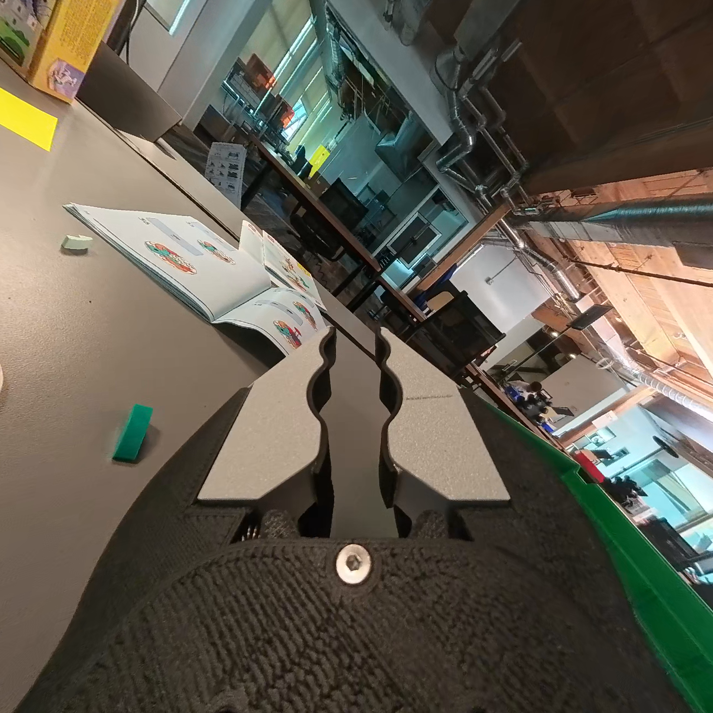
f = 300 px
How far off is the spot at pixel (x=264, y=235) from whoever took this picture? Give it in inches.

21.6 in

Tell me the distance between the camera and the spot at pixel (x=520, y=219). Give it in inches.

188.1 in

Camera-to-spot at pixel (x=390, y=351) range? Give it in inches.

4.5 in

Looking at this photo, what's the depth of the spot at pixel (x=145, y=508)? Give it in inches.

2.5 in

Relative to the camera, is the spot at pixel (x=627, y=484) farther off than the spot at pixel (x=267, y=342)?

yep

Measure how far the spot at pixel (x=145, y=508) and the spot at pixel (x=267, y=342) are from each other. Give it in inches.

9.6 in

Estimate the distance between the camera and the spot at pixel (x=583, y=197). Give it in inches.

160.3 in

